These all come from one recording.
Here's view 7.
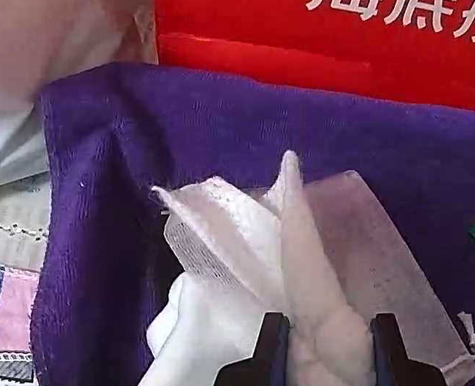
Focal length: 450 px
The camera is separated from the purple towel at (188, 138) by 21 centimetres.
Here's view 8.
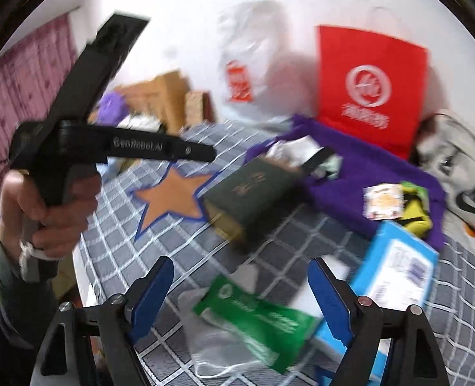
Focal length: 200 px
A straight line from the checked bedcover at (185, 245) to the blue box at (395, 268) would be 26 centimetres long.
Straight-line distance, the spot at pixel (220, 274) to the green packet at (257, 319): 9 centimetres.
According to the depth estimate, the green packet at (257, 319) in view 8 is 15 centimetres from the camera.
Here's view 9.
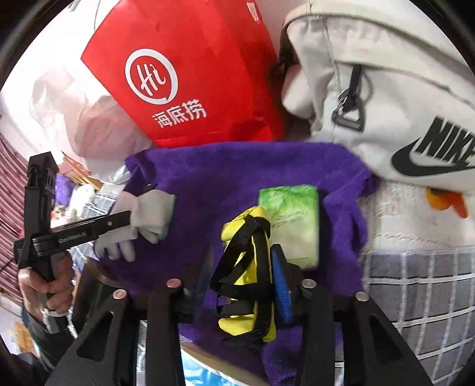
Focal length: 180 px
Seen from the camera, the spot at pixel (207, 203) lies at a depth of 23 centimetres.
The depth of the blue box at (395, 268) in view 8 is 14 centimetres.
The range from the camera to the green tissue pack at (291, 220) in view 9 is 15 centimetres.
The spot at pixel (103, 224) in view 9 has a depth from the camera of 17 centimetres.
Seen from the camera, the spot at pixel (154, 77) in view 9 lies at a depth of 16 centimetres.
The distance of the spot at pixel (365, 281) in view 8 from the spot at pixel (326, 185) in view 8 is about 19 centimetres.
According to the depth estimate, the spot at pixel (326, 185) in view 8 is 31 centimetres from the camera.
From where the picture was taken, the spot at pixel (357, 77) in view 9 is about 10 centimetres away.
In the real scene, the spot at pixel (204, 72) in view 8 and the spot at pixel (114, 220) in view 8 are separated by 73 centimetres, point to point.
